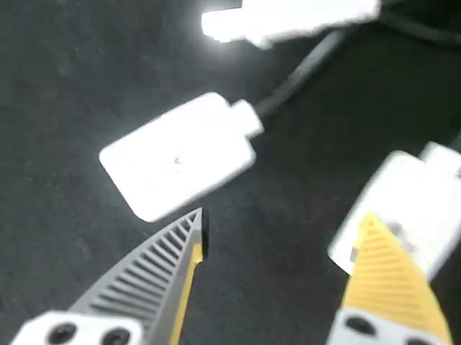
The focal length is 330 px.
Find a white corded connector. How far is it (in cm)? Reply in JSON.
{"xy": [188, 151], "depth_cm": 11.6}
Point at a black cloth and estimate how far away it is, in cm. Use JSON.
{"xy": [91, 68], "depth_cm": 13.0}
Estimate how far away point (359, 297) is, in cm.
9.0
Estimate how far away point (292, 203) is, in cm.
13.9
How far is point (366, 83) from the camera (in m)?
0.124
